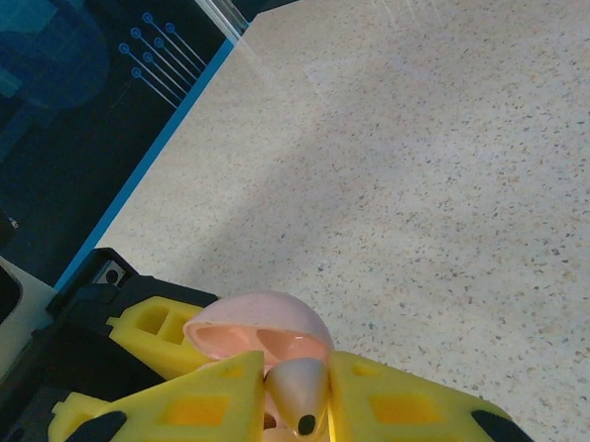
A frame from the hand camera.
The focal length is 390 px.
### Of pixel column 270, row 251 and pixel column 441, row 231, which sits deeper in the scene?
Pixel column 270, row 251.

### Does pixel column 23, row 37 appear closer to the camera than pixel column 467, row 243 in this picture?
No.

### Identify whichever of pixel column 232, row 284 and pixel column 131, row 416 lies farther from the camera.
Pixel column 232, row 284.

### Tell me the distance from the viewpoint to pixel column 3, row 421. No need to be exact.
12 cm.

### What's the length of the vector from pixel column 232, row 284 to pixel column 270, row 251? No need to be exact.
5 cm.

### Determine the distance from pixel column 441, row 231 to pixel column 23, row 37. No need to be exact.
68 cm.

